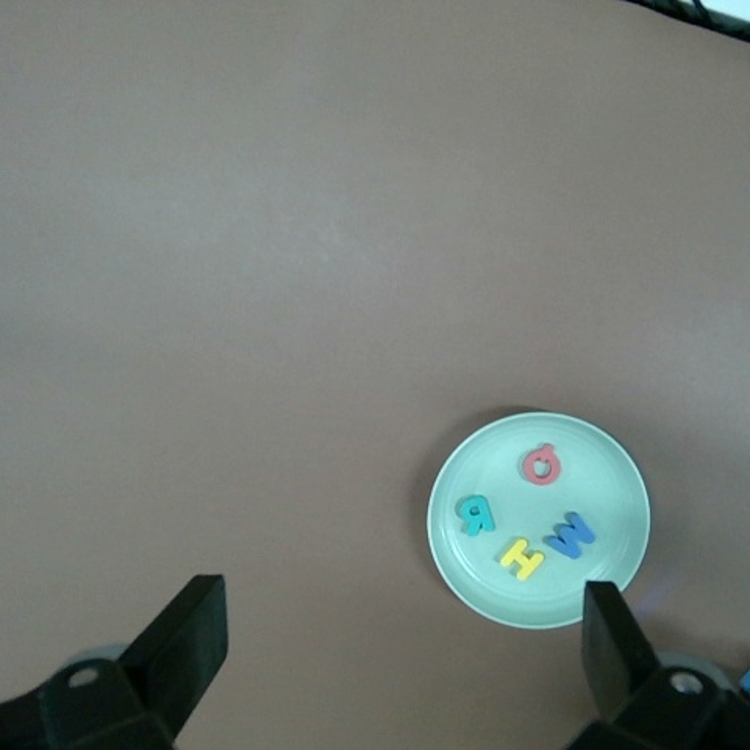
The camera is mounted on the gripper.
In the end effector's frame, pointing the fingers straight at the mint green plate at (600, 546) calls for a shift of 15.5 centimeters right and 12.5 centimeters down.
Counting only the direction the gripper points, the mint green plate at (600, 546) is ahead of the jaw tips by 38.8 centimeters.
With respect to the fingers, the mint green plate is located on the right.
